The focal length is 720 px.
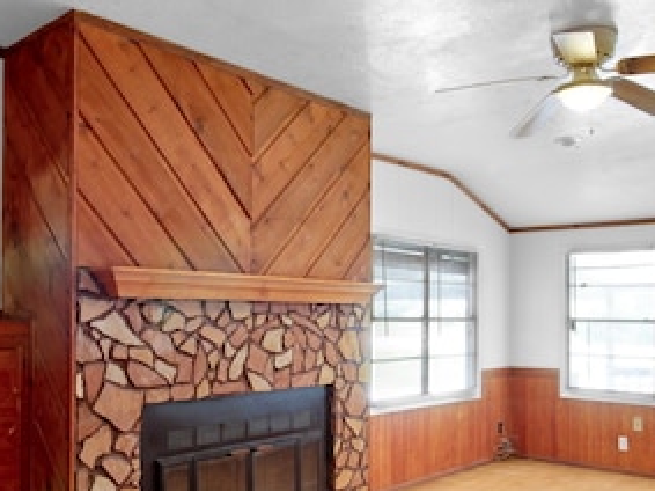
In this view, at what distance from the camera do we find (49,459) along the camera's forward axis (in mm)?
2912

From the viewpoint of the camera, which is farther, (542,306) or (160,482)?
(542,306)

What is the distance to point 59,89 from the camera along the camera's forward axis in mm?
3060

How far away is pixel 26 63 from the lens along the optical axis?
326 centimetres

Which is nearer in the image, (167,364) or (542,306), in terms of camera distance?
(167,364)

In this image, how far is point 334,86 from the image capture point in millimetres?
4017

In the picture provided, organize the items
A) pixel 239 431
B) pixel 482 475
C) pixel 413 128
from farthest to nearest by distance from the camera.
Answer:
pixel 482 475 > pixel 413 128 > pixel 239 431

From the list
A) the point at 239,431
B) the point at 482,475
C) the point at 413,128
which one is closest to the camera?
the point at 239,431

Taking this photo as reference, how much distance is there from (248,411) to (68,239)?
1.29 metres

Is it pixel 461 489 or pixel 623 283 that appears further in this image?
pixel 623 283

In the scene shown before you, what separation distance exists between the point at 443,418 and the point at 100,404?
3898 mm

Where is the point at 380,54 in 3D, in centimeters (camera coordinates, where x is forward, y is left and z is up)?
(356, -24, 89)

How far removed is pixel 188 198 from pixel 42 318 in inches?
34.0

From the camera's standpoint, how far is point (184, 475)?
3231 mm

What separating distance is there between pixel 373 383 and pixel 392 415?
1.17 ft

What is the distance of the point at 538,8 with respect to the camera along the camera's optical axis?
3.04m

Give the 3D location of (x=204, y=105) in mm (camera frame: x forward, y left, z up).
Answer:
(3504, 596, 658)

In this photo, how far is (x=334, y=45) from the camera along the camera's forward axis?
11.3ft

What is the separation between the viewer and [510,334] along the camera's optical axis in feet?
23.7

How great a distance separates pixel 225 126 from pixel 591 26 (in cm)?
168

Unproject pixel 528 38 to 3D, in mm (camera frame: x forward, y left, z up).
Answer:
(3344, -878, 895)

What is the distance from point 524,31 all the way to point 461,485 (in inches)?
153

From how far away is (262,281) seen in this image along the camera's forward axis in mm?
3473
